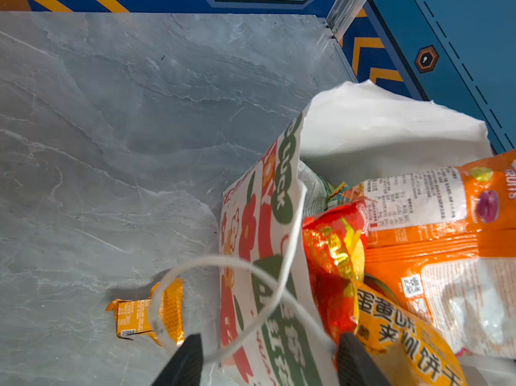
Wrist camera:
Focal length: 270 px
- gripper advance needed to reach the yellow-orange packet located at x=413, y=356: 2 cm
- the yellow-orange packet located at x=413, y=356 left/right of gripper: right
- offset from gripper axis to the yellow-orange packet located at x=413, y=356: right by 7 cm, down by 3 cm
